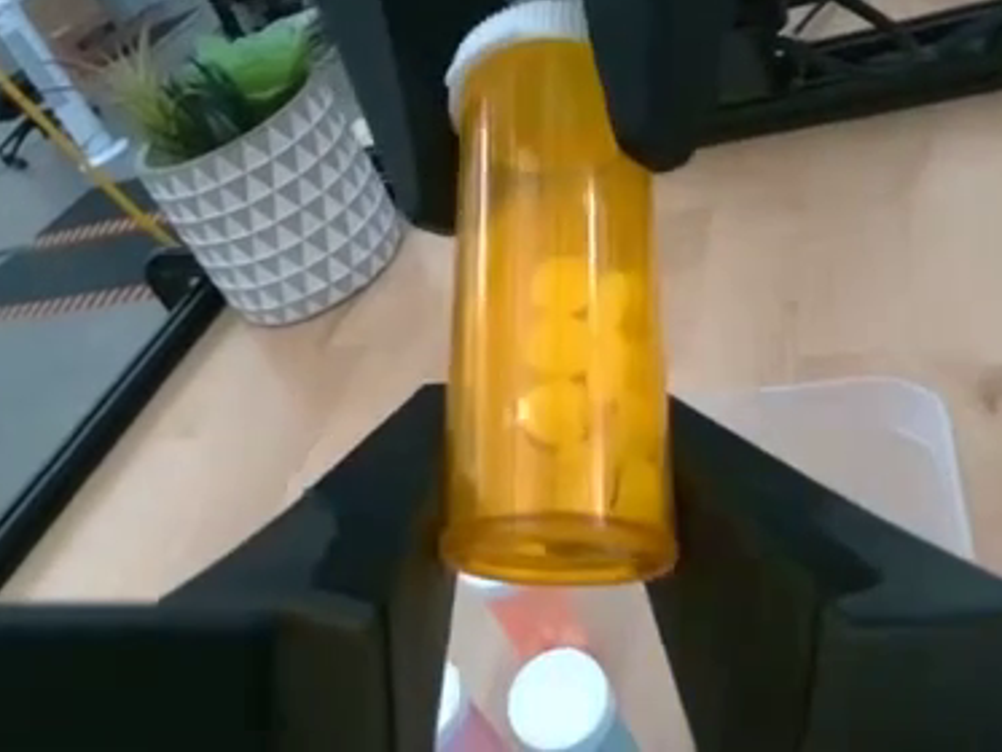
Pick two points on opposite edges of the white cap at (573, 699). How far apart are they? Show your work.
True size: about 2.7 cm
Edges: (509, 699), (613, 699)
Size in the image = 613 - 509 = 104 px
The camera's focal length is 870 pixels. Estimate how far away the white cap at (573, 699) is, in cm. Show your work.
Depth = focal length * true size / size in the image = 870 * 2.7 / 104 = 22.6 cm
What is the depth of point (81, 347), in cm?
279.7
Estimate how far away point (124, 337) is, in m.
2.723
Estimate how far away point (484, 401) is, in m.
0.081
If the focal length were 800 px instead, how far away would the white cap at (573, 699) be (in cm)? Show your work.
Depth = focal length * true size / size in the image = 800 * 2.7 / 104 = 20.8 cm
